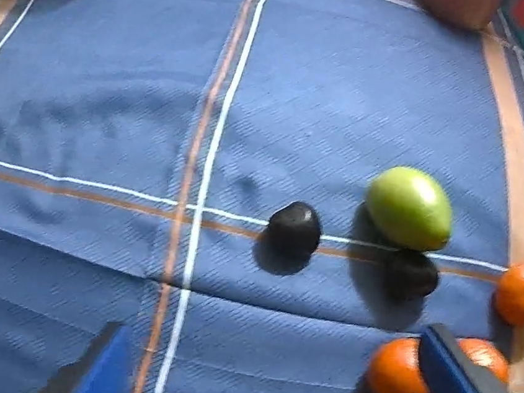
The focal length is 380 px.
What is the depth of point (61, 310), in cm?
16.7
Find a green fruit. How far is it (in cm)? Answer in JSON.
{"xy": [408, 204], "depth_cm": 17.2}
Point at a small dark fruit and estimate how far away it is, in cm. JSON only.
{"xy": [408, 274], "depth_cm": 17.9}
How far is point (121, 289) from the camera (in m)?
0.176
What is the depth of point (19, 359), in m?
0.155
